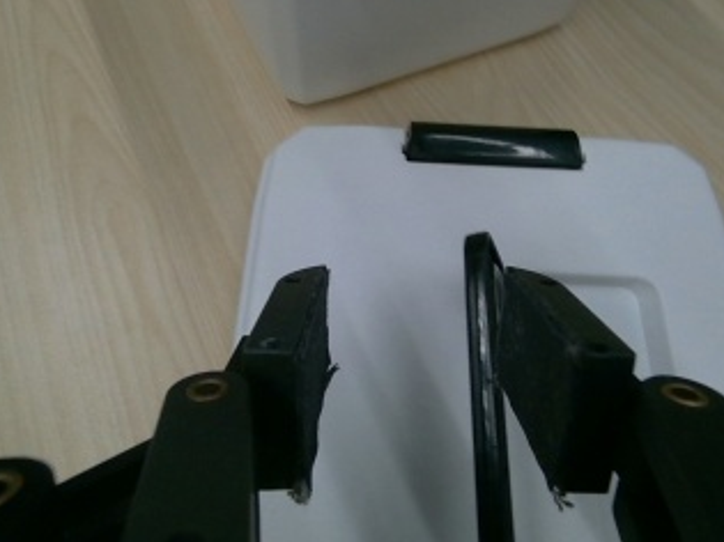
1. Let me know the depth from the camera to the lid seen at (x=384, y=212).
Depth: 7.1 inches.
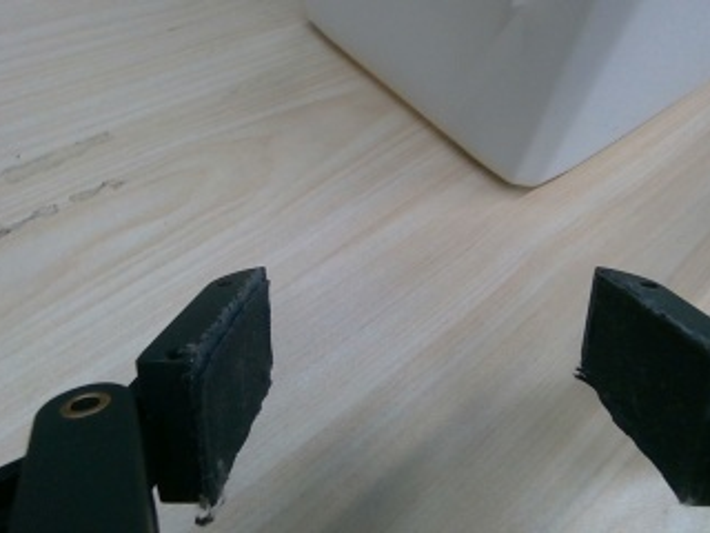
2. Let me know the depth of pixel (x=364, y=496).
Depth: 4.9 inches.
